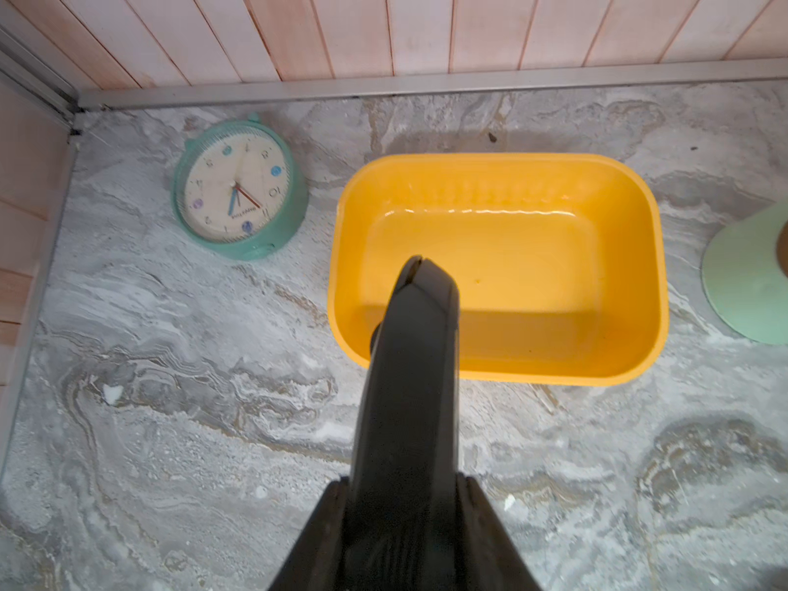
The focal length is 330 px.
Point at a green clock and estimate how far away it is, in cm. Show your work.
Pixel: (239, 189)
Endpoints: (206, 131), (268, 253)
Size in pixels = √((268 − 206)² + (253 − 131)²) = 137 px
Actual size ≈ 13.0 cm
Distance = focal length × actual size / size in pixels = 330 × 13.0 / 137 = 31.3 cm
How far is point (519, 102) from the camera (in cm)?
33.7
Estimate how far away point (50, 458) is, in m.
0.317
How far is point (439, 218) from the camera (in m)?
0.317
